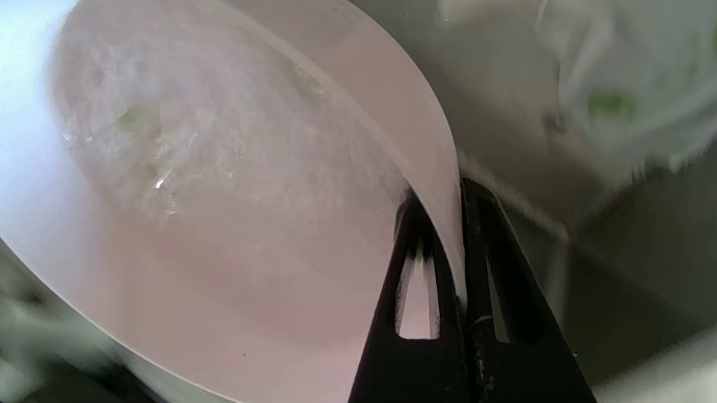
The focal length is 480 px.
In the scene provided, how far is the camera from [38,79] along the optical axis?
130mm

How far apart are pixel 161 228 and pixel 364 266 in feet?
0.216

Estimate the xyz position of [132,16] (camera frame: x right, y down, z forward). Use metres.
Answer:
(-0.055, -0.046, 0.126)

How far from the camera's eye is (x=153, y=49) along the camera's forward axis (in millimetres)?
134

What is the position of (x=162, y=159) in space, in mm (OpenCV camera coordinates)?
(-59, -13, 154)

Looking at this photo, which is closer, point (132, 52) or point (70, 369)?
point (132, 52)

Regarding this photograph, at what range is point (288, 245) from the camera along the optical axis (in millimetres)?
166

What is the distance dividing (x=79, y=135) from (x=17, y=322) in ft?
1.451

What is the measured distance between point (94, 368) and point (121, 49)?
0.452 meters

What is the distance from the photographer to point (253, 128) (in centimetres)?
15.2

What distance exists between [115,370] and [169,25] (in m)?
0.461

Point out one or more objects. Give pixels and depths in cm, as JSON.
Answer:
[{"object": "bowl", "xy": [171, 190], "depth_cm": 15.8}]

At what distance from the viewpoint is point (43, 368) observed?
18.74 inches

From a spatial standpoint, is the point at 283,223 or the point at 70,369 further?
the point at 70,369

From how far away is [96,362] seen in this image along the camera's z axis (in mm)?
488

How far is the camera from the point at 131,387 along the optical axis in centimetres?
49.2

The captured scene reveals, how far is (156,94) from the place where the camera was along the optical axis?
5.64 inches
